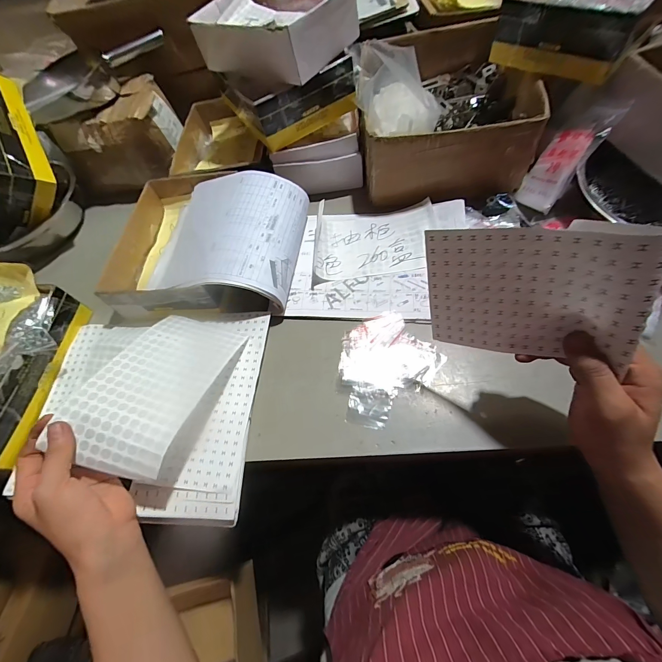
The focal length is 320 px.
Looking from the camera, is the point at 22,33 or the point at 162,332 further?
the point at 22,33

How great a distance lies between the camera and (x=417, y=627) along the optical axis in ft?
0.83

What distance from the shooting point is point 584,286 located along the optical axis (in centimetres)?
24.5

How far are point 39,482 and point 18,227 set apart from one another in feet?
1.60

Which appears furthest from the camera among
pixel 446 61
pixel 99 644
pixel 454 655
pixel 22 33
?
pixel 22 33

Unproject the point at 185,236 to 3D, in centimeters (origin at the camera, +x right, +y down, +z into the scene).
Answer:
(-24.0, -15.6, 52.8)

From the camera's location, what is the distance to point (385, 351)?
42.6 centimetres

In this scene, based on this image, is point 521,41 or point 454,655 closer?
point 454,655

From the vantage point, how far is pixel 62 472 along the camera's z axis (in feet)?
0.96

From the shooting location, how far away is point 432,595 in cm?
28.2

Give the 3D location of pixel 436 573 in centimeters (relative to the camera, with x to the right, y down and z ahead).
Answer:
(10.0, 23.0, 30.3)

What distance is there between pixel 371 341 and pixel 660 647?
335mm

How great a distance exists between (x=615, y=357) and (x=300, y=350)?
332 mm

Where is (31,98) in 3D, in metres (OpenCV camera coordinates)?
(-0.550, -0.427, 0.586)

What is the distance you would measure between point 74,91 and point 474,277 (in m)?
0.71

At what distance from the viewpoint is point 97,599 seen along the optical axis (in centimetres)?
28.0

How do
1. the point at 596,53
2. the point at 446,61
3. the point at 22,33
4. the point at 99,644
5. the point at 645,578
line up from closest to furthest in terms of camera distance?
the point at 99,644 < the point at 645,578 < the point at 596,53 < the point at 446,61 < the point at 22,33

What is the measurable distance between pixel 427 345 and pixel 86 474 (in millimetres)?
413

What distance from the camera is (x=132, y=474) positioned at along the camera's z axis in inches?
12.49

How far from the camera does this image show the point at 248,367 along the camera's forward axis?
426 mm

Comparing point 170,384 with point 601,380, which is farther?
point 170,384

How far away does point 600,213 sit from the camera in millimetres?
409

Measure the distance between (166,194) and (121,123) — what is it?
130 mm
